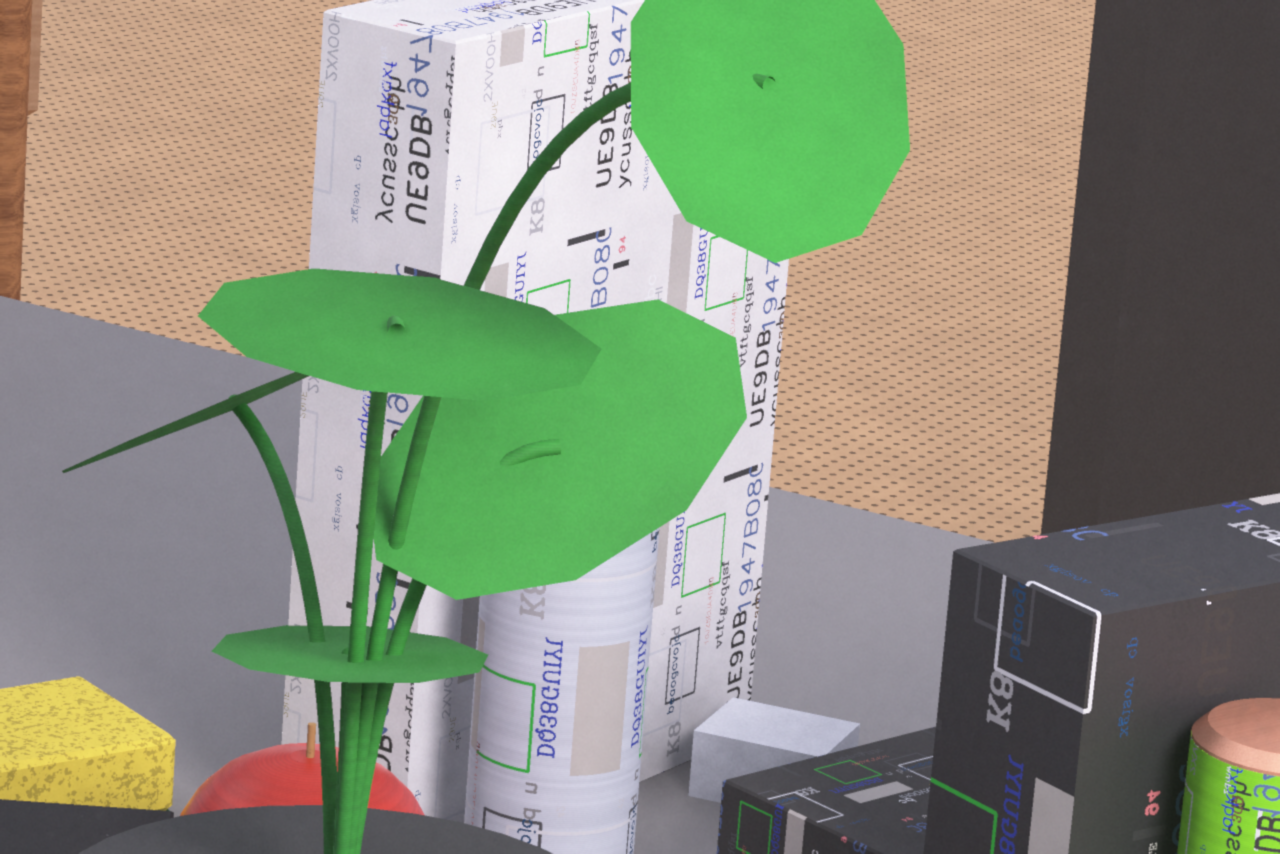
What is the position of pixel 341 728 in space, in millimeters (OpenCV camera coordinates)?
(-72, 72, 1221)

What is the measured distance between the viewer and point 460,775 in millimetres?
1599

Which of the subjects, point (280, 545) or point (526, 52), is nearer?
point (526, 52)

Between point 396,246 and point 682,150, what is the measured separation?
477mm

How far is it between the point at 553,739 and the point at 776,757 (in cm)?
14.7

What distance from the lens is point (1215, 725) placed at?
1.391 meters

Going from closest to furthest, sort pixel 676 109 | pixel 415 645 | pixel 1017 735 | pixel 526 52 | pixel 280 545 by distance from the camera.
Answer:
pixel 676 109 < pixel 415 645 < pixel 1017 735 < pixel 526 52 < pixel 280 545

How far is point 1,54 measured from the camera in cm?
275.6

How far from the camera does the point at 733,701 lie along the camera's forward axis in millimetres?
1703

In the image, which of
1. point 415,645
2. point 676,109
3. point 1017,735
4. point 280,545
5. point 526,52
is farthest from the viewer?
point 280,545

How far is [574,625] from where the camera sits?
1.527 meters

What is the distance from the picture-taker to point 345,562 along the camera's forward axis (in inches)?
61.95

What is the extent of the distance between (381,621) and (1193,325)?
2.431m

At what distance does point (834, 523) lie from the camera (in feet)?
6.463

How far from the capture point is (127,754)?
5.249 feet

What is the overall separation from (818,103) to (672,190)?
4.4cm

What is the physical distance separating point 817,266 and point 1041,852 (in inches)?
137.61

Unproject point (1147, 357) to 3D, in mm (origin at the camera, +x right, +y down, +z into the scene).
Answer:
(353, -48, 3529)

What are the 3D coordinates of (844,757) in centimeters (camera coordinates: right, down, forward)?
(6.3, 10.2, 156.3)

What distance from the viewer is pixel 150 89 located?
5370 mm

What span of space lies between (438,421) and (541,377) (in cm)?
13.1
